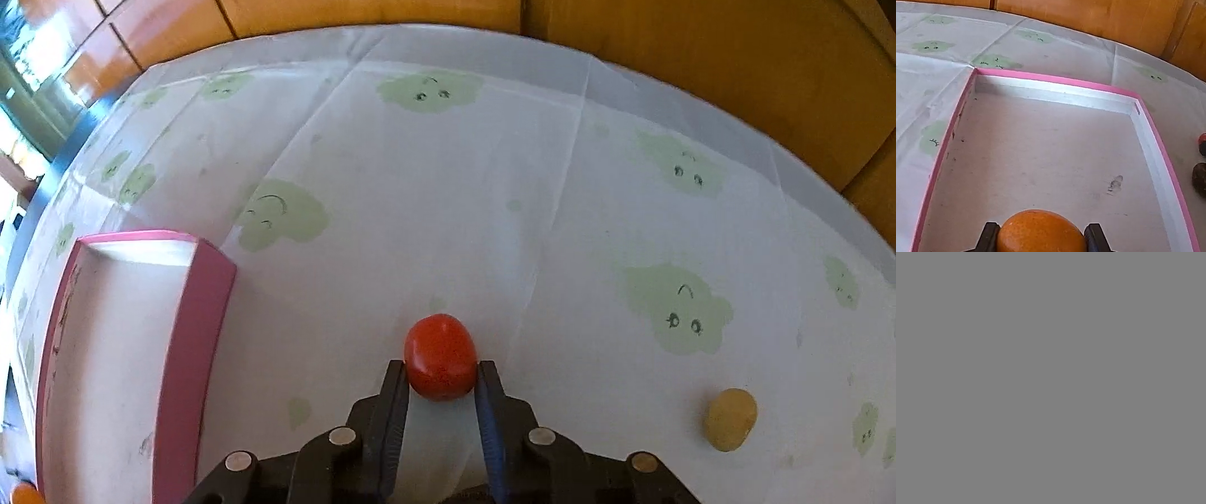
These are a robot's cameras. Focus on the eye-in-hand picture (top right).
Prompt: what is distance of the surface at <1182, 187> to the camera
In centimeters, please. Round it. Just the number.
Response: 24

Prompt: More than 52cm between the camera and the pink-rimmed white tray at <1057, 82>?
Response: Nope.

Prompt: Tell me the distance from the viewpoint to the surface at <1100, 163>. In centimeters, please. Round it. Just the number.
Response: 24

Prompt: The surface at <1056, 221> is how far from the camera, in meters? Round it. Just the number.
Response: 0.10

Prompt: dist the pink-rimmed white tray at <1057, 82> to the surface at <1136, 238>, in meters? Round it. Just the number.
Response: 0.18

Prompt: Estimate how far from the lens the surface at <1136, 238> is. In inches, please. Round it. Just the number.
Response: 7

